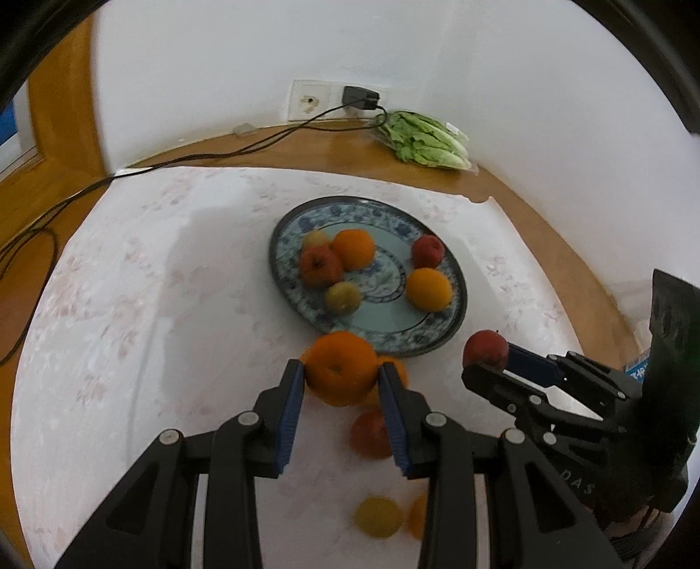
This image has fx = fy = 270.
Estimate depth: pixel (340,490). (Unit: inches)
Approx. 5.1 in
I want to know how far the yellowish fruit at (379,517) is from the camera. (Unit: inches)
Approx. 4.2 in
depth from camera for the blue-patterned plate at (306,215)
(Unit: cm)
Approx. 24.0 cm
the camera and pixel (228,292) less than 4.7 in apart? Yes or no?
No
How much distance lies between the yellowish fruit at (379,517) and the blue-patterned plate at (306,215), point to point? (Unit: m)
Approx. 0.241 m
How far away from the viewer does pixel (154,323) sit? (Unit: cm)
Approx. 15.9 cm
